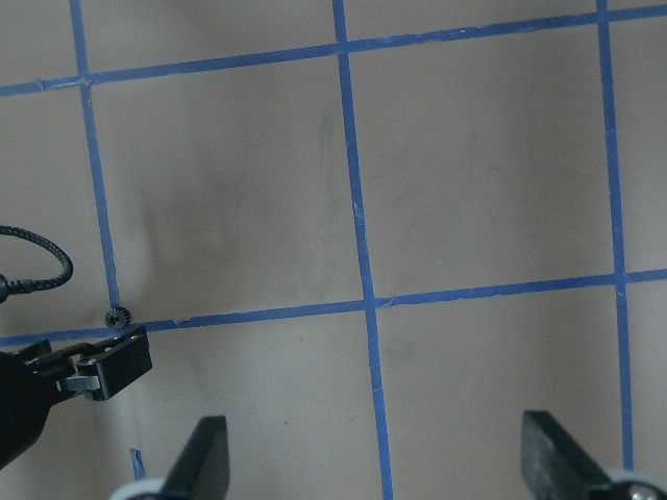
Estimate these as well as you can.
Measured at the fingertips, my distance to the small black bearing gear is 15.0 inches.
